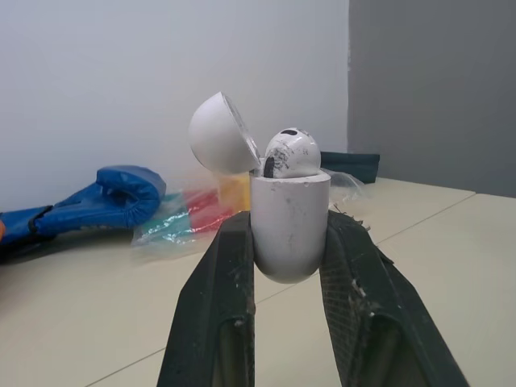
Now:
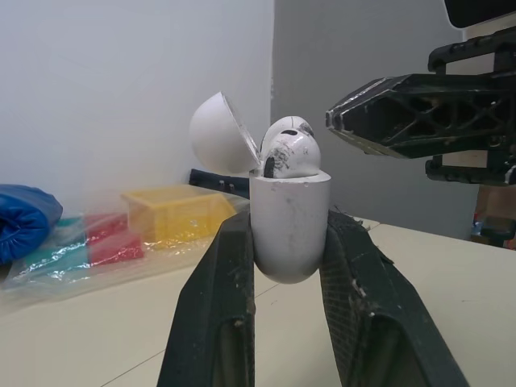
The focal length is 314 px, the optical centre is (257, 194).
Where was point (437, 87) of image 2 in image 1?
moved
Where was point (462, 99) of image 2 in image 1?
moved
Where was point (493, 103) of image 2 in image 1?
out of view
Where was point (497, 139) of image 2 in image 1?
out of view
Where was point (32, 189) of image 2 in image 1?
[144, 168]
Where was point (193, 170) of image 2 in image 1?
hidden
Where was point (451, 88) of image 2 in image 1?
moved
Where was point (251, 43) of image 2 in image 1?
[327, 14]
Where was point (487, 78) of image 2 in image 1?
out of view
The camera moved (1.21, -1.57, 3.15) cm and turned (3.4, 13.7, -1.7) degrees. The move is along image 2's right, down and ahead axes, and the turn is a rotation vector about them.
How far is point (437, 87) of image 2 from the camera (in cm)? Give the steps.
Same point in image 1: it moved, so can't triangulate
Estimated depth ≈ 10.3 cm
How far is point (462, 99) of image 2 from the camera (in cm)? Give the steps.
Same point in image 1: it moved, so can't triangulate
Estimated depth ≈ 10.7 cm
